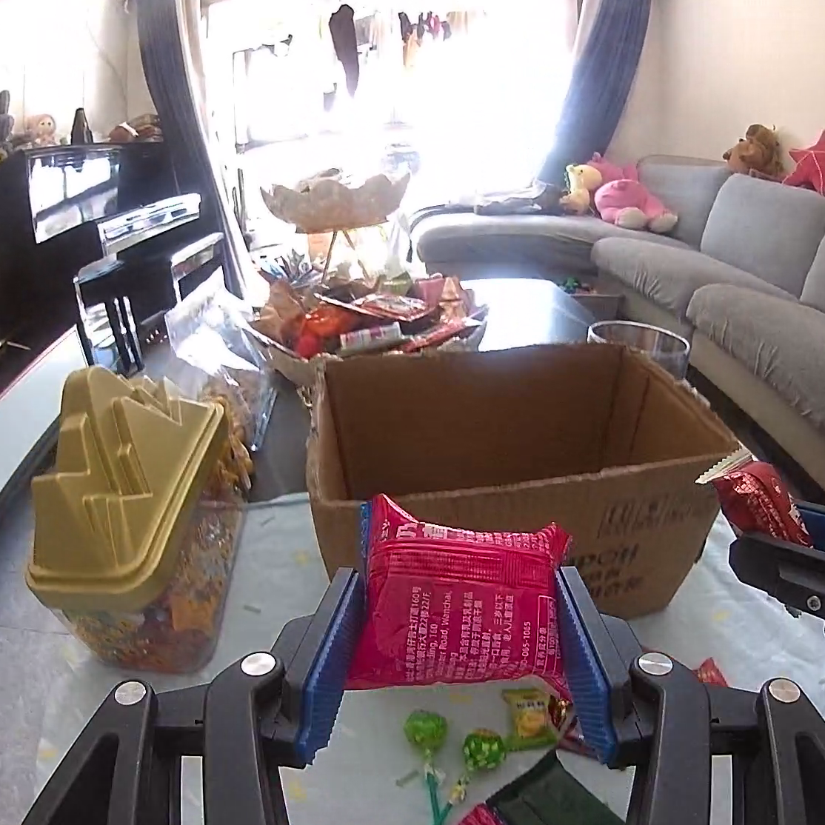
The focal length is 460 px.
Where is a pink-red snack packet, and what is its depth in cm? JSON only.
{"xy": [461, 600], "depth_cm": 10.2}
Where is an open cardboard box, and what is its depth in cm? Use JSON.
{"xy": [520, 418], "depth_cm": 34.6}
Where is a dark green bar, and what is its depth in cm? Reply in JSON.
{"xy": [561, 822], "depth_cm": 18.4}
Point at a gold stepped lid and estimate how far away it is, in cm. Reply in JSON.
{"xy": [124, 492], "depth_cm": 22.9}
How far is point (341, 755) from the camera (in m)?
0.225
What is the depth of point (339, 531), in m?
0.190
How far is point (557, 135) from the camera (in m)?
2.085
